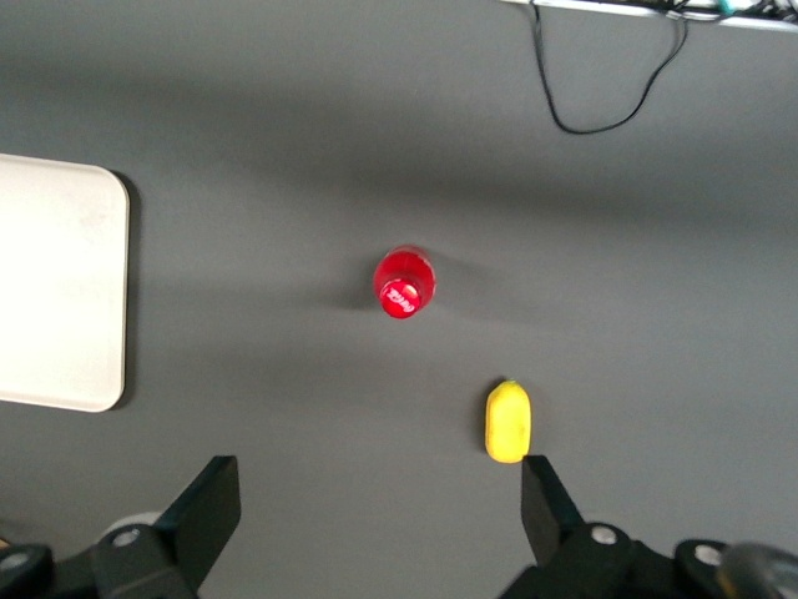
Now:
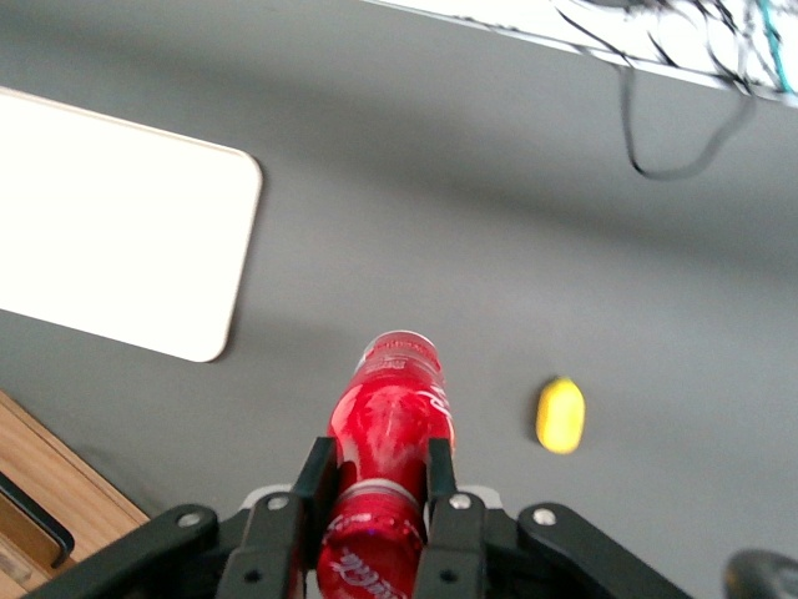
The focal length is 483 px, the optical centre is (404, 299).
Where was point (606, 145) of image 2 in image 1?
[522, 102]
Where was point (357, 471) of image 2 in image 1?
moved
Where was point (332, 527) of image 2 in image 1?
moved
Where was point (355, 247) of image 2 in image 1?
[251, 260]
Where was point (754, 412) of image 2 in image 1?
[728, 386]
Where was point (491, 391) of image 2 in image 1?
[430, 400]
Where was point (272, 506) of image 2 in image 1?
on the gripper
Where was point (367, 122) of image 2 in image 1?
[240, 113]
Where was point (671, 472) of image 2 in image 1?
[643, 463]
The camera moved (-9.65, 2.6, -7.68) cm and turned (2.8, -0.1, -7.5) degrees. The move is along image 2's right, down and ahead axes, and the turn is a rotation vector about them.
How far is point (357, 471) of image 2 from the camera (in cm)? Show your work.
In image 1: it moved, so can't triangulate
Depth by eye ≈ 14.3 cm
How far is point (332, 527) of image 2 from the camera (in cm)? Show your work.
In image 1: it moved, so can't triangulate
Depth by eye ≈ 12.5 cm
